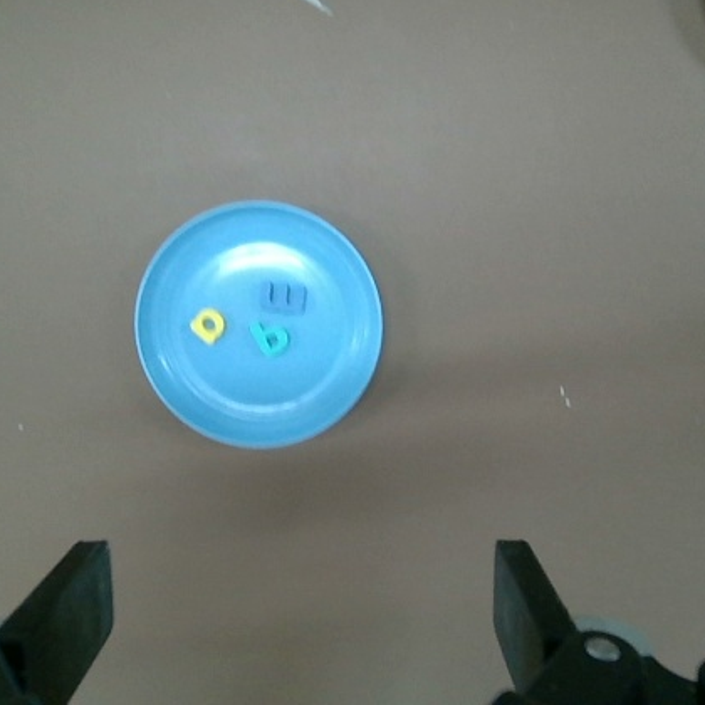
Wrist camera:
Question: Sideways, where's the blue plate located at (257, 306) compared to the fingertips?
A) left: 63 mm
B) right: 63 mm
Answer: A) left: 63 mm

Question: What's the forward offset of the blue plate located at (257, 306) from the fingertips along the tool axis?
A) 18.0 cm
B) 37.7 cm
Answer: B) 37.7 cm

